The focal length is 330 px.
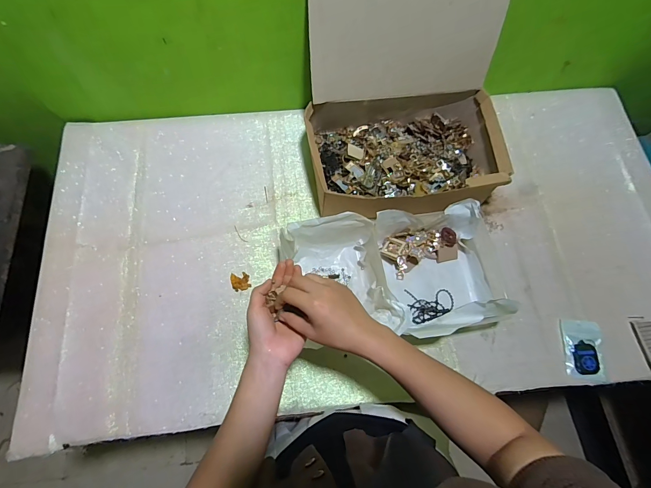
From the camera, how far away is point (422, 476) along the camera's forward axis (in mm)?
289

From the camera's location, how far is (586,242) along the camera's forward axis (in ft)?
2.057

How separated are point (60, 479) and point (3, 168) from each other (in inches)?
39.46

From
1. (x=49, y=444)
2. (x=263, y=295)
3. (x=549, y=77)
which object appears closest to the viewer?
(x=263, y=295)

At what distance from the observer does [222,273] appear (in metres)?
0.585

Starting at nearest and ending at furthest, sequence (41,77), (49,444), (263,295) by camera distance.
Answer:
(263,295) → (49,444) → (41,77)

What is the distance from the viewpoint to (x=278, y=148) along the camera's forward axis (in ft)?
2.243

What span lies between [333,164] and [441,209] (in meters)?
0.213

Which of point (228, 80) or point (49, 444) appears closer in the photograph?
point (49, 444)

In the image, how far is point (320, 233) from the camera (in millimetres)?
554

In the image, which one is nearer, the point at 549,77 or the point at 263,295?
the point at 263,295

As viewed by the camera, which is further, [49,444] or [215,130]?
[215,130]

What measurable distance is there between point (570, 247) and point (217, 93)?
0.726 metres

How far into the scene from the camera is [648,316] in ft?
1.918

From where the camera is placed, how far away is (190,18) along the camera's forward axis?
20.31 inches

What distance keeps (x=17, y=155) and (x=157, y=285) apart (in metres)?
0.411

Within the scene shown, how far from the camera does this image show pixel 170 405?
511mm

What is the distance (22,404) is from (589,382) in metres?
0.904

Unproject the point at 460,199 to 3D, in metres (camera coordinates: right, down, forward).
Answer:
(0.220, -0.072, 0.554)

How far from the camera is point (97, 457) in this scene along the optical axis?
1.038 meters

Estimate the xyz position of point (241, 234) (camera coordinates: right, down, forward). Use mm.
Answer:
(-160, -17, 615)

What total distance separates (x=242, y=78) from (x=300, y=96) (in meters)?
0.120

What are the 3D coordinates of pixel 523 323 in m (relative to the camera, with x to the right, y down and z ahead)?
(0.339, 0.138, 0.578)
